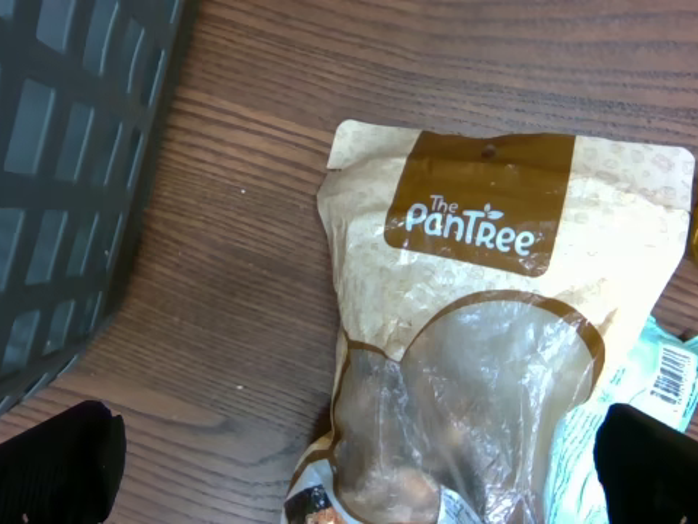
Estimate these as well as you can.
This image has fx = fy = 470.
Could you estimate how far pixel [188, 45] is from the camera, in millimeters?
247 millimeters
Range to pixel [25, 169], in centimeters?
13.3 centimeters
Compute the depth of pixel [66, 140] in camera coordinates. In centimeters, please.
14.8 centimeters
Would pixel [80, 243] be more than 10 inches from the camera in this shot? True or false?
False
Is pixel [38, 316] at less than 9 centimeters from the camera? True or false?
False
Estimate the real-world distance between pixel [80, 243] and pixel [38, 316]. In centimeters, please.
3.0 centimeters
